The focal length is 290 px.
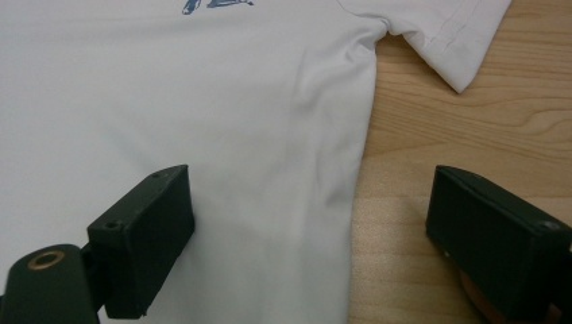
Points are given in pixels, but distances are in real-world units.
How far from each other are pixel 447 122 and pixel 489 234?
0.234 ft

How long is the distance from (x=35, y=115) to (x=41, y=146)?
1.9 cm

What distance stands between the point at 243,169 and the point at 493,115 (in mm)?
109

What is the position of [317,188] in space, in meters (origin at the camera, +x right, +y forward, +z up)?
(0.012, 0.110, -0.010)

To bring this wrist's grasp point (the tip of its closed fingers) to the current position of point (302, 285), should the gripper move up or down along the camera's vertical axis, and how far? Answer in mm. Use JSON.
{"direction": "down", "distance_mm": 33}

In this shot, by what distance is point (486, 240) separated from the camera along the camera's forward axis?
6.5cm

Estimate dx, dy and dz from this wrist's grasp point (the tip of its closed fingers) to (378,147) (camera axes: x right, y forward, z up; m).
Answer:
(0.029, 0.006, 0.012)

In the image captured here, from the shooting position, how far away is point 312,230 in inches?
4.04

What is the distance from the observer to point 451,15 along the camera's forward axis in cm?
15.2

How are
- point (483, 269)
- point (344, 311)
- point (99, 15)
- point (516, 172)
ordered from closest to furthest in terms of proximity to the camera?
point (483, 269) → point (344, 311) → point (516, 172) → point (99, 15)

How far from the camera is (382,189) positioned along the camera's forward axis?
0.110 metres

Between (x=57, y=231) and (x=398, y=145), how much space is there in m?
0.132

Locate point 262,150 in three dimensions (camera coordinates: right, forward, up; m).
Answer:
(-0.009, 0.118, 0.004)

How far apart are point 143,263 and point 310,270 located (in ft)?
0.173

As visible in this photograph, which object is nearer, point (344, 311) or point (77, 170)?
point (344, 311)

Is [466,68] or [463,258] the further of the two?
[466,68]

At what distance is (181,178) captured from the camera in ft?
0.274

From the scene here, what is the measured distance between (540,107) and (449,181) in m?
0.090

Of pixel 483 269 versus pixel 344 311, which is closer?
pixel 483 269

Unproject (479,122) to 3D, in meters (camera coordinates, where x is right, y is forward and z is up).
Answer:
(0.082, 0.124, 0.017)

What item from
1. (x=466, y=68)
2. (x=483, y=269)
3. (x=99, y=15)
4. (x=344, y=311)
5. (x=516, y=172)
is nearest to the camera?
(x=483, y=269)

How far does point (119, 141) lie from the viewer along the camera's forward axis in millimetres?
121

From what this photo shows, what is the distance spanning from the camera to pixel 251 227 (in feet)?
0.339

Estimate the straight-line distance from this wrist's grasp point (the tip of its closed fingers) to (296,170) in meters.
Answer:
0.006

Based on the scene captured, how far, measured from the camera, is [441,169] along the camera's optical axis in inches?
3.16

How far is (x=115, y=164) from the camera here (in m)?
0.116

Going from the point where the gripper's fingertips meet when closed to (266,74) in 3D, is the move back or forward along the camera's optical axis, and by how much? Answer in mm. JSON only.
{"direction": "forward", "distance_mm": 26}
